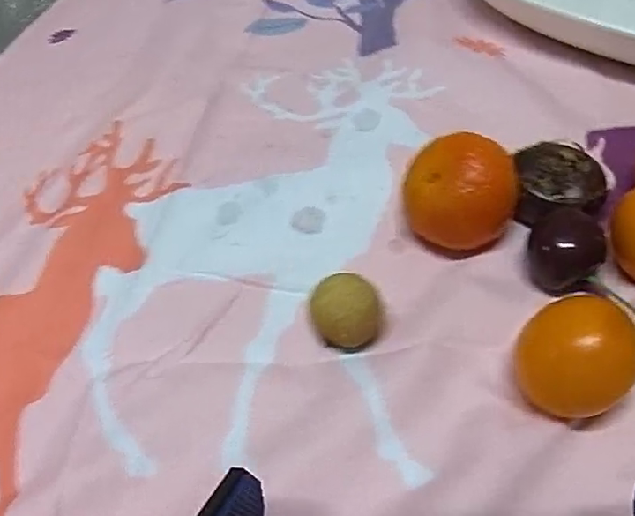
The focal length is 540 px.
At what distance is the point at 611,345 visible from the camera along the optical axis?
4.98 inches

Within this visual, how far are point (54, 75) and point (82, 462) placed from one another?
0.30 meters

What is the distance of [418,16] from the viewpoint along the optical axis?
0.34 meters

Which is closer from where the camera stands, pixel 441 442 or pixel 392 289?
pixel 441 442

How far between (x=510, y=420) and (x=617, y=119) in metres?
0.18

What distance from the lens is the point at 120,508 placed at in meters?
0.14

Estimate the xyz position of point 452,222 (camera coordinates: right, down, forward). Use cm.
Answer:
(4.6, -1.3, 18.2)

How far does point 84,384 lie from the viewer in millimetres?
178

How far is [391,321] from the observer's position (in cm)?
17.8

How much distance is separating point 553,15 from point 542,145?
0.12m

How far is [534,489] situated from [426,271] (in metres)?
0.09

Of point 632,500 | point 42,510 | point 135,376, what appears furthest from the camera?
point 135,376

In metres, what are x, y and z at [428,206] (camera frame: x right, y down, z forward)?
(0.038, -0.018, 0.185)

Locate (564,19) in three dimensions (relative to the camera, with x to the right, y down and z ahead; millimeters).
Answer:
(127, -137, 258)

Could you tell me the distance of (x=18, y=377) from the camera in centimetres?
18.4

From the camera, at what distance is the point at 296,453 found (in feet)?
0.49

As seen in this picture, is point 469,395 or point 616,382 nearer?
point 616,382

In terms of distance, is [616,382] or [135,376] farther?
[135,376]

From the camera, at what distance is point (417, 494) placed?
0.445 feet

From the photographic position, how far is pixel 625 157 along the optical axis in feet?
0.71

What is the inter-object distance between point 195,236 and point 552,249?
137mm

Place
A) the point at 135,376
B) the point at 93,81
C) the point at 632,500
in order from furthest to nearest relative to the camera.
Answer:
1. the point at 93,81
2. the point at 135,376
3. the point at 632,500

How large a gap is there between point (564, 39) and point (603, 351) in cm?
22.4
